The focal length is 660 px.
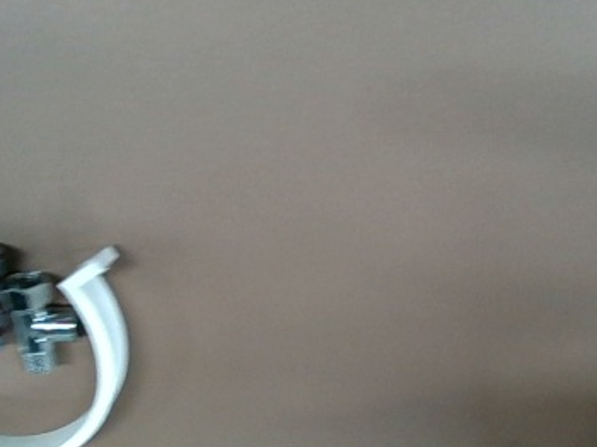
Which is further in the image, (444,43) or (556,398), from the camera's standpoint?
(556,398)

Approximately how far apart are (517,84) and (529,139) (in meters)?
0.029

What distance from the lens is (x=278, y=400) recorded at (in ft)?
1.304

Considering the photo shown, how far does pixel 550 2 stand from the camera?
31.9cm

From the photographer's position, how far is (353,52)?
330mm

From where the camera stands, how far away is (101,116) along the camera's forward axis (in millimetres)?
346

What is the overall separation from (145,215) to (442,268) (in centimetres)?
16.5

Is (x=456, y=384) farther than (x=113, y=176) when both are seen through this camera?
Yes

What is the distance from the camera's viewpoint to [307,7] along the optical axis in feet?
1.066

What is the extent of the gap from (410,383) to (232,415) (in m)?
0.111

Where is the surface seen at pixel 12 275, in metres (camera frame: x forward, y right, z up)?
(0.373, -0.160, -0.030)

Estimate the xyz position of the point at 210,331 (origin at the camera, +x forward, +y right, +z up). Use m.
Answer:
(0.384, -0.051, -0.064)

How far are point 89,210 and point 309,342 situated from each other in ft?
0.470

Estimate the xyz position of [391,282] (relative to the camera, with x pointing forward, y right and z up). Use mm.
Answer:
(369, 52, -33)

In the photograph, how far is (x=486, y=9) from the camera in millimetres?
321

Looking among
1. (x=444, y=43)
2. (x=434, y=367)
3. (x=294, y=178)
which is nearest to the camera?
(x=444, y=43)

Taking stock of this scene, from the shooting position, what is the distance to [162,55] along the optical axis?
33.5 centimetres

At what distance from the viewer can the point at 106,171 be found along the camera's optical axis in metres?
0.356

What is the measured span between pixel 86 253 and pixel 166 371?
85mm

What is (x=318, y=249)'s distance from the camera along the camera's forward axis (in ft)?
1.197

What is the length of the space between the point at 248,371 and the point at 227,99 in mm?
159

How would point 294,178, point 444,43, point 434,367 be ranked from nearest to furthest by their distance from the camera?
point 444,43 < point 294,178 < point 434,367

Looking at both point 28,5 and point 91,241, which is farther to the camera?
point 91,241
